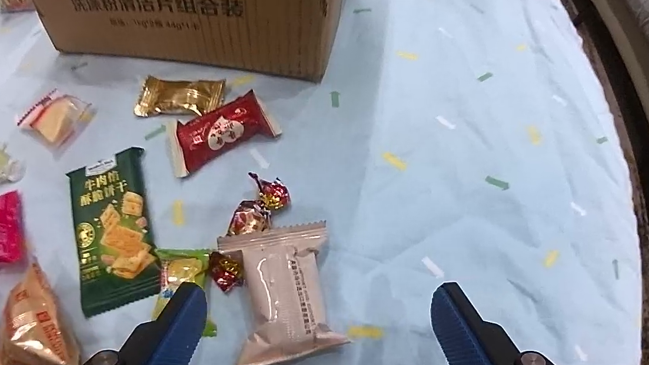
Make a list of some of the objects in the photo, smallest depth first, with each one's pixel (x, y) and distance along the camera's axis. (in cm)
- green cracker packet: [178, 266]; 15.8 cm
- green cracker packet: [119, 265]; 16.0 cm
- red snack packet: [192, 144]; 18.8 cm
- gold wrapped candy: [157, 96]; 21.4 cm

